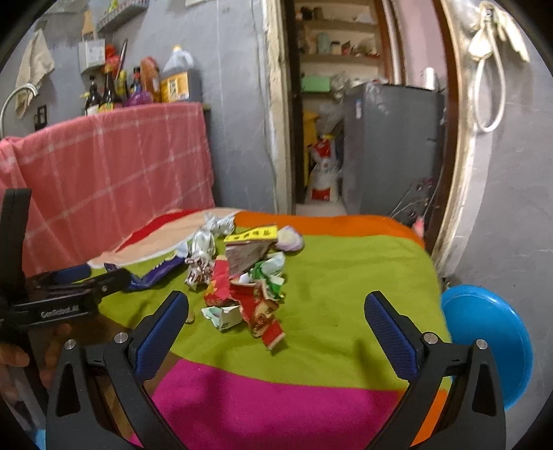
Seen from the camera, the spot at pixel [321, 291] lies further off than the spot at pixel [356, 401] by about 11 cm.
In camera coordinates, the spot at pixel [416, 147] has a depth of 85 cm.
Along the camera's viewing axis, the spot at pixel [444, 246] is 70 cm out.
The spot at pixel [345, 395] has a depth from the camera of 11 cm.
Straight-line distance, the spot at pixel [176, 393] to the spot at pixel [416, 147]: 122 cm.
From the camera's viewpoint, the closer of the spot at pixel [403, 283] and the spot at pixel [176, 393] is the spot at pixel [176, 393].
